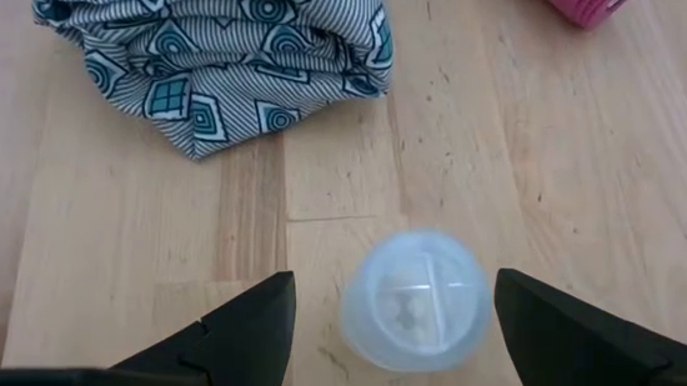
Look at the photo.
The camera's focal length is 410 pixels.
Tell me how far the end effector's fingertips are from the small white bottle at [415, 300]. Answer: 0.020 metres
